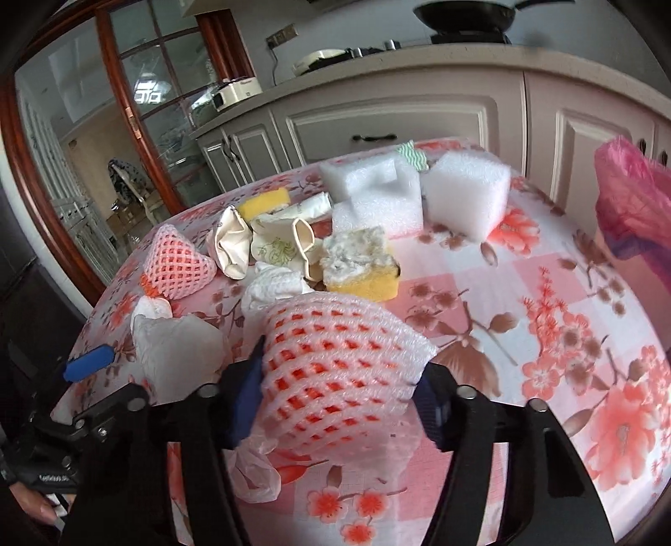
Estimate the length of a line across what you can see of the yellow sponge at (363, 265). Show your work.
Real size ≈ 5.3 cm
Opposite edges: (322, 270), (397, 262)
Size in pixels = √((397 − 322)² + (270 − 262)²) = 75 px
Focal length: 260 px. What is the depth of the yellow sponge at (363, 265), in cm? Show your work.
Distance from the camera = focal length × real size ÷ size in pixels = 260 × 5.3 ÷ 75 = 18.4 cm
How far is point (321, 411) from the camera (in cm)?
8.8
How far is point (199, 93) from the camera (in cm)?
118.6
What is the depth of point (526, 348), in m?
0.127
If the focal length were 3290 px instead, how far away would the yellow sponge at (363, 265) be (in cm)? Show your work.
Distance from the camera = focal length × real size ÷ size in pixels = 3290 × 5.3 ÷ 75 = 232.5 cm
